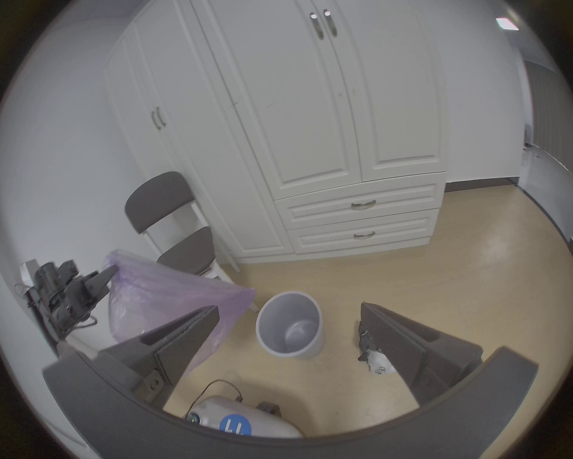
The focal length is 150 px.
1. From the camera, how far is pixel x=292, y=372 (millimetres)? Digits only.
494
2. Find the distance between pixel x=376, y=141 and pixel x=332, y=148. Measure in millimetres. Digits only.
166
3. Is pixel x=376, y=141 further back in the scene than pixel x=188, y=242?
no
